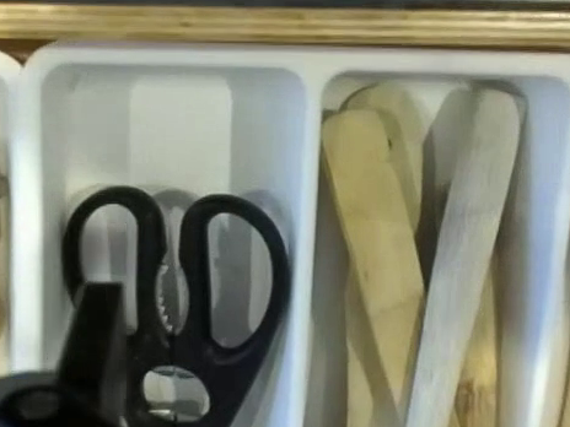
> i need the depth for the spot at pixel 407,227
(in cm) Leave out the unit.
33.7
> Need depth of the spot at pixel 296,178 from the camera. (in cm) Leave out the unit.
32.9
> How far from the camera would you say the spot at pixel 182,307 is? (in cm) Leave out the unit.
34.9
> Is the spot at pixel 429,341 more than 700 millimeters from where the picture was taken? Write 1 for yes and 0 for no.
0
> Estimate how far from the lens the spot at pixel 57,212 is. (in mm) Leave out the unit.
325
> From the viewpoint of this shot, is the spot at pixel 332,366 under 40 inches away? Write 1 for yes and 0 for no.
1
